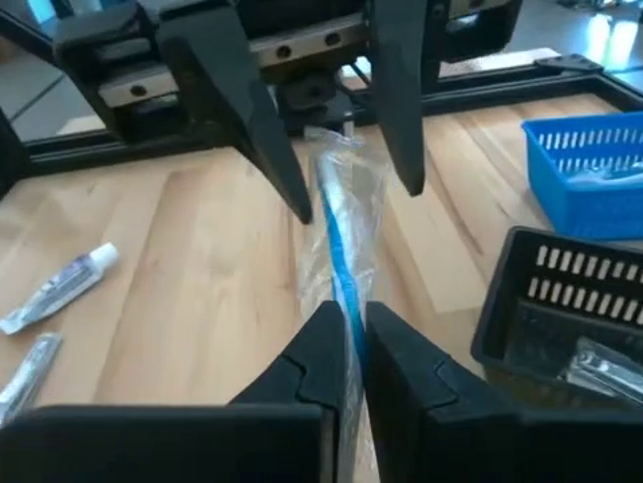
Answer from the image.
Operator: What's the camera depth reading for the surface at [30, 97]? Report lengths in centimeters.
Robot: About 323.5 cm.
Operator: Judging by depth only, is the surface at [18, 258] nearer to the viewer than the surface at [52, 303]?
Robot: No.
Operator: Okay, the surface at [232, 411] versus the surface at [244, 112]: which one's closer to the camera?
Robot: The surface at [232, 411].
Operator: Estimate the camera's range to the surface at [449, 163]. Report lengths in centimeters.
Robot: About 44.9 cm.
